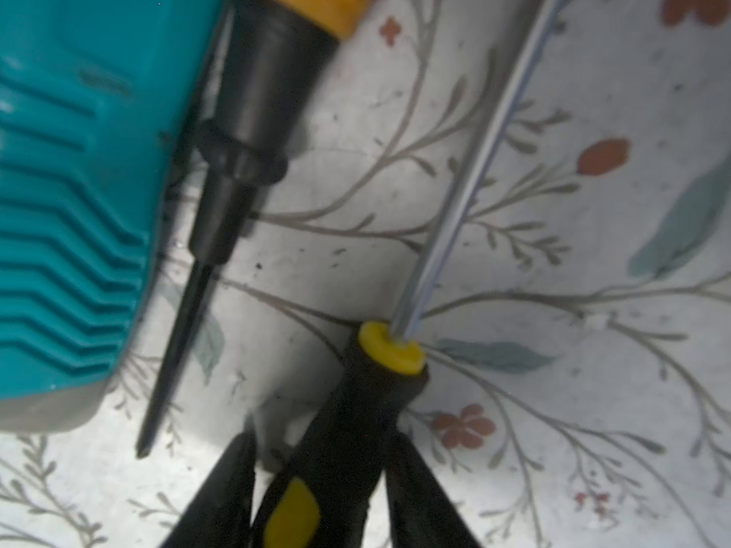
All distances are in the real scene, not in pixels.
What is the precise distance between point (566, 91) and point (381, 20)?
3.6cm

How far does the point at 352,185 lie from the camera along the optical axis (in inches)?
2.78

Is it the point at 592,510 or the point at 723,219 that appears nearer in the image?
the point at 723,219

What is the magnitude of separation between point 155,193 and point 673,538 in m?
0.165

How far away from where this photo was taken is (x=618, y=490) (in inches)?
4.35

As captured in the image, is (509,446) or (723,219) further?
(509,446)

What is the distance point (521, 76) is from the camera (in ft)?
0.215

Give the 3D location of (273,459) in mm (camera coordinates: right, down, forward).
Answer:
(-26, 48, 98)

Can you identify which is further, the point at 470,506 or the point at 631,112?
the point at 470,506

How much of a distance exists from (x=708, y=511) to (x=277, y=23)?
15.9cm

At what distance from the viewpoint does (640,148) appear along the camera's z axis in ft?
0.238

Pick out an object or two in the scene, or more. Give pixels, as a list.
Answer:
- black-and-yellow screwdriver (349,423)

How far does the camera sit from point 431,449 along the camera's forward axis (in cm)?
10.1

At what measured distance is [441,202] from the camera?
73mm

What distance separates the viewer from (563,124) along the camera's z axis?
0.070 meters

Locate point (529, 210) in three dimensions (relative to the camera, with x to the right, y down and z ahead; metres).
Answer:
(0.033, -0.012, 0.076)

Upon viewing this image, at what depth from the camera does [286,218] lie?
72 millimetres

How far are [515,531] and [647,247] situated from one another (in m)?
0.086
